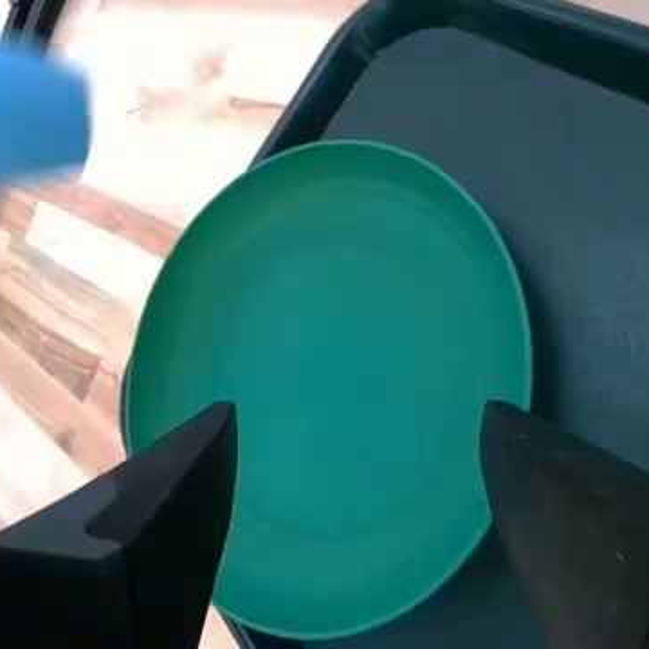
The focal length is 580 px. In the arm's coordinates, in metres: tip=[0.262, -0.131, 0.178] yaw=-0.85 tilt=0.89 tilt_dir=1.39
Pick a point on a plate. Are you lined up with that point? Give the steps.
Plate: pixel (325, 361)
Spot straight below the gripper: (586, 470)
Offset right in the image ≈ -0.125 m
Offset up in the image ≈ 0.063 m
Image right, in the arm's axes = (cos(yaw), sin(yaw)) = (cos(-0.85), sin(-0.85)) = (0.660, -0.751)
Image up, in the arm's axes = (-sin(yaw), cos(yaw)) = (0.751, 0.660)
Move = offset right · image right + offset up · image up = -0.125 · (0.660, -0.751) + 0.063 · (0.751, 0.660) = (-0.035, 0.135) m
Target = tip + move = (0.262, -0.131) + (-0.035, 0.135) = (0.227, 0.004) m
Length of the move = √((-0.035)² + 0.135²) = 0.139 m
Lined up (within 0.02 m)? 0.139 ≥ 0.02, so no
